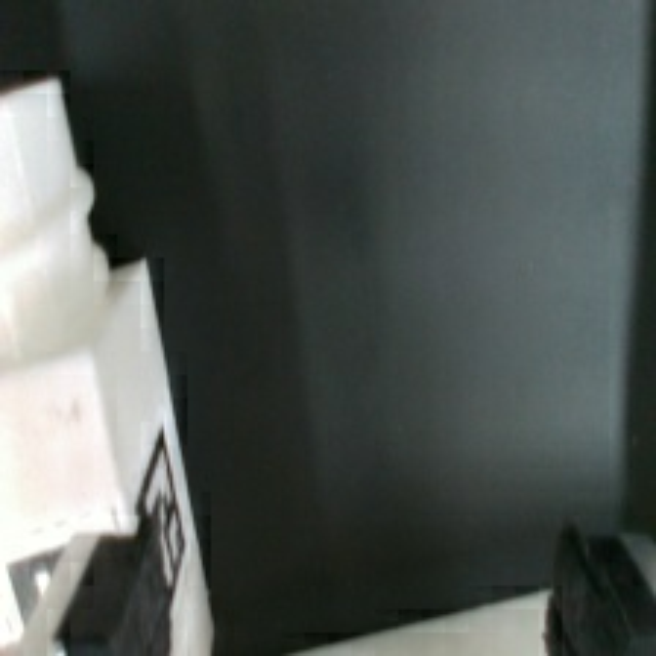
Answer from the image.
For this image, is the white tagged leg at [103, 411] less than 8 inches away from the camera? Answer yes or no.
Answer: yes
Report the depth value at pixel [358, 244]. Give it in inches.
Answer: 4.4 inches from the camera.
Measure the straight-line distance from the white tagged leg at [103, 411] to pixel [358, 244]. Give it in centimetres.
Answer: ~5.8 centimetres
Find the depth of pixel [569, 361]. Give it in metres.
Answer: Pixel [569, 361] sits about 0.120 metres away.
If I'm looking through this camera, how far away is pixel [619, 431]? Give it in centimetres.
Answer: The camera is 12.4 centimetres from pixel [619, 431].
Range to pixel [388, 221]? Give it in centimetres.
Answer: I'd say 11.0 centimetres.
